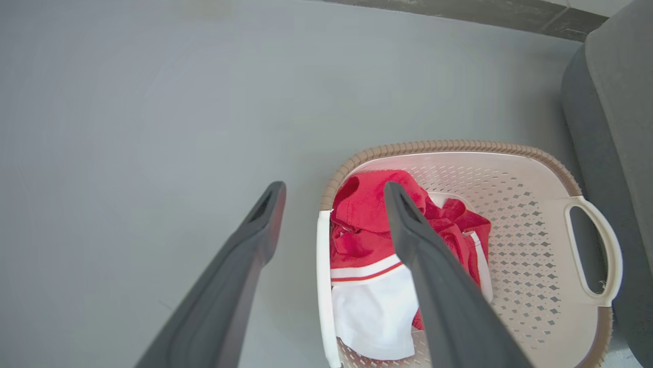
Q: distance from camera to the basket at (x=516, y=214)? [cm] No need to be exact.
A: 31 centimetres.
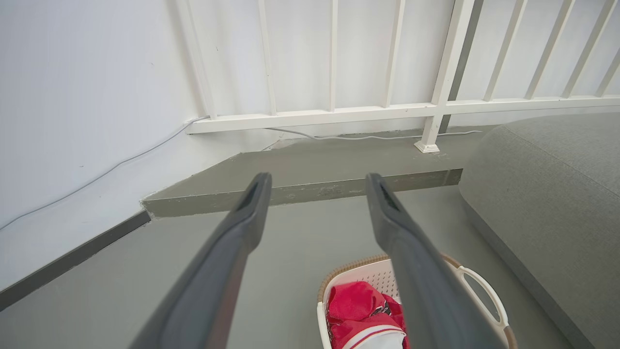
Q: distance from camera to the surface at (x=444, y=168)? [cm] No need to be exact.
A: 82 centimetres.
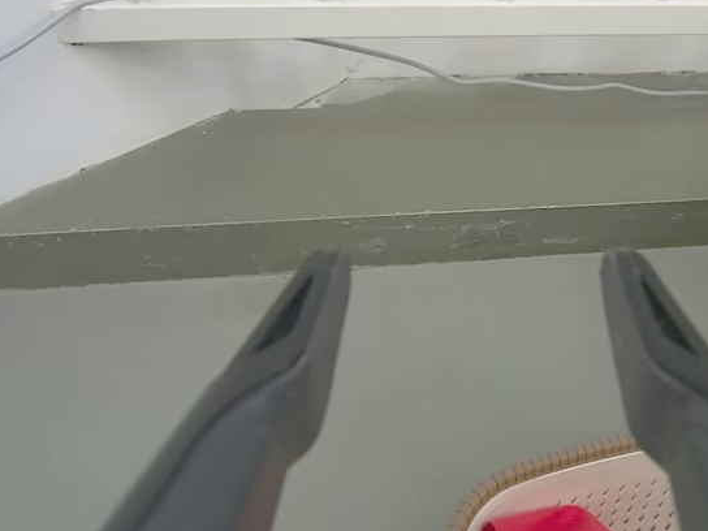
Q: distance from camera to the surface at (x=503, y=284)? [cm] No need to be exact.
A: 71 centimetres.
